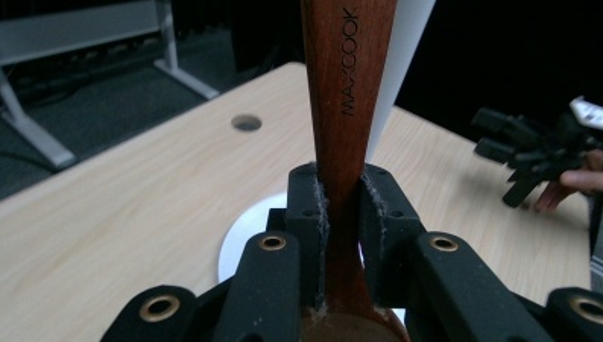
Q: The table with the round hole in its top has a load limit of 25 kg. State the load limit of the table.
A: 25 kg
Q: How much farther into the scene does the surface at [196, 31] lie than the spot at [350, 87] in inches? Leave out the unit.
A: 89.3
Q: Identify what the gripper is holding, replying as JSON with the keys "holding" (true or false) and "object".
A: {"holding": true, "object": "brown wooden utensil"}
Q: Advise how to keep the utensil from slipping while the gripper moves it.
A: Grip it firmly and move slowly.
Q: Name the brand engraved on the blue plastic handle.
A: MAXCOOK, but the handle is brown wood.
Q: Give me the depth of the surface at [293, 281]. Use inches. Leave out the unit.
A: 2.4
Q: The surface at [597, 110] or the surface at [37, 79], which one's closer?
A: surface at [597, 110]
